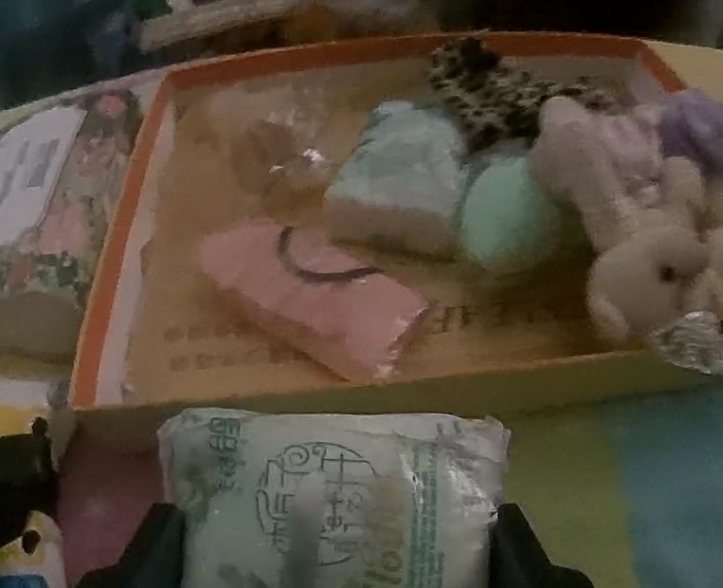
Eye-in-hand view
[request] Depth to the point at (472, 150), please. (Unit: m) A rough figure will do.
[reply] 0.25 metres
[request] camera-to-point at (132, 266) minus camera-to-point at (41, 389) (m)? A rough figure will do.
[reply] 0.05 metres
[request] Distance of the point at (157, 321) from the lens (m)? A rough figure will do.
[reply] 0.23 metres
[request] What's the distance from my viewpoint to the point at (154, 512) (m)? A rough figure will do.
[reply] 0.10 metres
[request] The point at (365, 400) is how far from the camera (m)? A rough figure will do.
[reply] 0.18 metres
